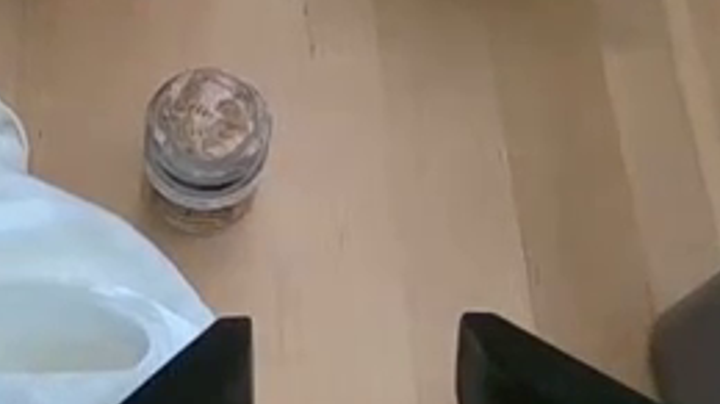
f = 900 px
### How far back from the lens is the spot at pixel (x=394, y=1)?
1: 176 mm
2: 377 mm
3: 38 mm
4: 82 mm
2: 377 mm

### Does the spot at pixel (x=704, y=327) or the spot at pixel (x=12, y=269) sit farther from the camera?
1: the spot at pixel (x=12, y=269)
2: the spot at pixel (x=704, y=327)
2: the spot at pixel (x=704, y=327)

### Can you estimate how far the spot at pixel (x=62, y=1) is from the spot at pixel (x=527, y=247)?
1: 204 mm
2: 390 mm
1: 204 mm

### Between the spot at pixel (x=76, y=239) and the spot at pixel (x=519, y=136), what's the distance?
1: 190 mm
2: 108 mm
1: 190 mm

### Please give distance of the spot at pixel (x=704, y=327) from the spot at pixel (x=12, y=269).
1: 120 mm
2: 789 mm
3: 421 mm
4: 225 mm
4: 225 mm

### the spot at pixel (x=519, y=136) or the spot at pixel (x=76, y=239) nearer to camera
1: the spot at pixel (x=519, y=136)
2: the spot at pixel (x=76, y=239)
2: the spot at pixel (x=76, y=239)

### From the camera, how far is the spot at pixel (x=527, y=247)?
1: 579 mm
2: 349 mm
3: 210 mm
2: 349 mm

